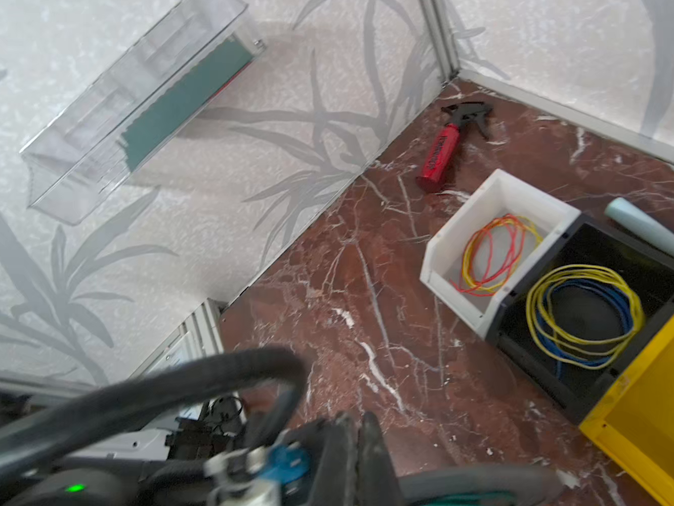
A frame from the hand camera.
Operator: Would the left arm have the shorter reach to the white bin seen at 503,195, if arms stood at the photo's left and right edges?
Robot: No
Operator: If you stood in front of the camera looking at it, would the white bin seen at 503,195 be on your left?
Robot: Yes
